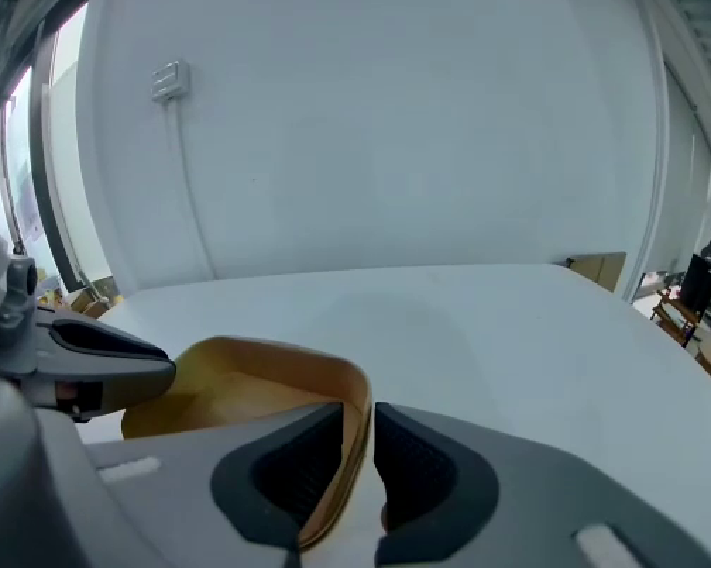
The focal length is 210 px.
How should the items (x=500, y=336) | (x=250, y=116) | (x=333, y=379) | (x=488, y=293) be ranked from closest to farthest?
(x=333, y=379)
(x=500, y=336)
(x=488, y=293)
(x=250, y=116)

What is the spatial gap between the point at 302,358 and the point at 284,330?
14.1 cm

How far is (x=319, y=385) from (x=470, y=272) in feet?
1.149

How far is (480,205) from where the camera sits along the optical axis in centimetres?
46.4

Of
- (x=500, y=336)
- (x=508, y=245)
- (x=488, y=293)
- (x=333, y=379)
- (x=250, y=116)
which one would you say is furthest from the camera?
(x=508, y=245)

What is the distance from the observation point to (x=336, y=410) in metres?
0.091

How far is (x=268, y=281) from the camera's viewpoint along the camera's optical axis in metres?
0.428

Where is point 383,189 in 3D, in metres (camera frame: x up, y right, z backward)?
(0.207, 0.059, -0.447)

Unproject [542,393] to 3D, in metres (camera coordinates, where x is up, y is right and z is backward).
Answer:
(-0.099, 0.173, -0.142)

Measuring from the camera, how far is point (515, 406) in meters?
0.139

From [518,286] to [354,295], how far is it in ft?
0.919

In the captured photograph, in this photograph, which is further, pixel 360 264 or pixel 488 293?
pixel 360 264

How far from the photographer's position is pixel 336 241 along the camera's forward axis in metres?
0.489

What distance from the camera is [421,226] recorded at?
48.2 cm

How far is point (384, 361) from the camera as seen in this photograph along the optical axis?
210 mm

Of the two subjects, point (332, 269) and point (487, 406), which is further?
point (332, 269)

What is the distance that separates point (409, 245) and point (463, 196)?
17.6 centimetres

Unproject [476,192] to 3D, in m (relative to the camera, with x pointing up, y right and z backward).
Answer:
(0.224, 0.285, -0.451)

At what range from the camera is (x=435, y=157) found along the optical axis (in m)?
0.421

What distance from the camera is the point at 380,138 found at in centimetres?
40.4

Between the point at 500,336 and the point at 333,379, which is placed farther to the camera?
the point at 500,336

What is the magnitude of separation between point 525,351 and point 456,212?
14.86 inches

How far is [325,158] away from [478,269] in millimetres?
386
